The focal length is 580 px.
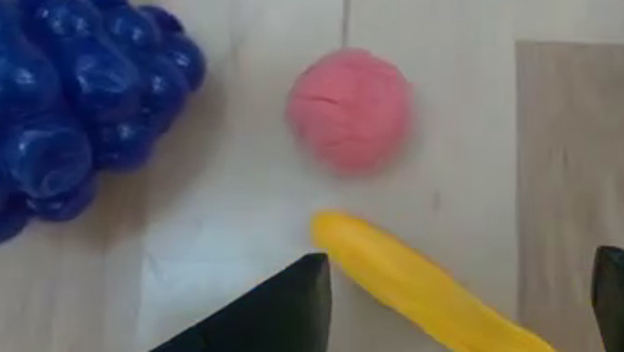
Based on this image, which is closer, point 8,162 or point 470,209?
point 8,162

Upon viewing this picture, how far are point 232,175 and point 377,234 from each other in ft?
0.124

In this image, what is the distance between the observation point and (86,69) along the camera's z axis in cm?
11.2

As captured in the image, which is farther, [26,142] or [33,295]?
[33,295]

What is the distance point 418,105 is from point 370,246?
0.122 ft

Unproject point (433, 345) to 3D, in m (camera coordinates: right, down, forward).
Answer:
(0.028, 0.039, 0.131)

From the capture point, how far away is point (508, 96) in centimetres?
13.8

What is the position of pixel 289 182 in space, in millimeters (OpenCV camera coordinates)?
(-5, 1, 141)

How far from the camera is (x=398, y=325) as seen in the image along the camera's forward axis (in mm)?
133

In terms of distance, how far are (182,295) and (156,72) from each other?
52mm

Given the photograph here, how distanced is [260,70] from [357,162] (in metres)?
0.036

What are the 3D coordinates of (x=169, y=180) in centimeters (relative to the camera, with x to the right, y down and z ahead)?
(-3.3, 0.1, 14.4)

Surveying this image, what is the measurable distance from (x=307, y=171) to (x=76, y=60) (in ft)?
0.177

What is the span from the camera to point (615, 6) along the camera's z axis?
0.454 ft

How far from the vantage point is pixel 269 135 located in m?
0.143

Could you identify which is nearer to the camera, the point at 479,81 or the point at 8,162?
the point at 8,162

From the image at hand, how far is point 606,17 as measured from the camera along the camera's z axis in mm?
138

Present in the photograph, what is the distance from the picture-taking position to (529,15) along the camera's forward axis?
14.1cm

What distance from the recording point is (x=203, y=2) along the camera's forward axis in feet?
0.494

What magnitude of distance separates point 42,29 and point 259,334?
0.073 m

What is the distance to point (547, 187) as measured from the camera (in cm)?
13.4
